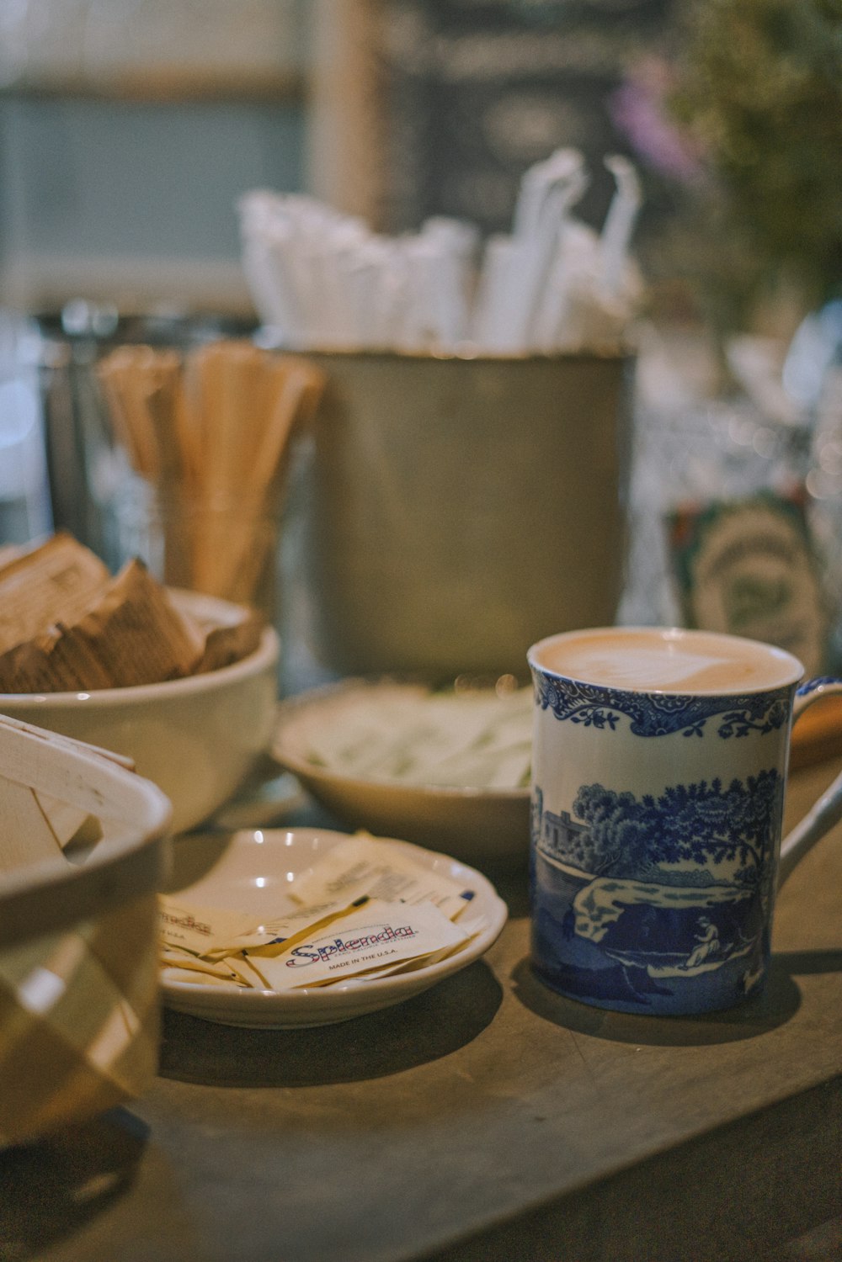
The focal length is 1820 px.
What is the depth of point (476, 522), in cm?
81.6
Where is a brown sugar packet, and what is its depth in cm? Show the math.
Pixel: (135, 633)
Edges: (65, 628), (204, 646)
Span in the image = √((204 - 65)² + (646 - 628)²) = 140 px
Actual span ≈ 4.7 cm
Depth = focal length · actual span / span in the image = 1820 · 4.7 / 140 = 61.1 cm
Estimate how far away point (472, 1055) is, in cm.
54.8
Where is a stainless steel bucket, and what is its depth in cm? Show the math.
Pixel: (463, 509)
Edges: (312, 648), (630, 357)
Span in the image = √((630 - 312)² + (648 - 357)²) = 431 px
Actual span ≈ 19.5 cm
Depth = focal length · actual span / span in the image = 1820 · 19.5 / 431 = 82.3 cm
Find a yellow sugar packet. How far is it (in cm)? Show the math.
Pixel: (360, 943)
Edges: (262, 971), (448, 920)
Span in the image = √((448 - 262)² + (971 - 920)²) = 193 px
Actual span ≈ 5.9 cm
Depth = focal length · actual span / span in the image = 1820 · 5.9 / 193 = 55.6 cm
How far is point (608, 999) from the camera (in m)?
0.570
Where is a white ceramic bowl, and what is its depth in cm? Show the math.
Pixel: (393, 799)
Edges: (279, 716), (524, 857)
Span in the image = √((524 - 279)² + (857 - 716)²) = 283 px
Actual span ≈ 10.2 cm
Depth = focal length · actual span / span in the image = 1820 · 10.2 / 283 = 65.6 cm
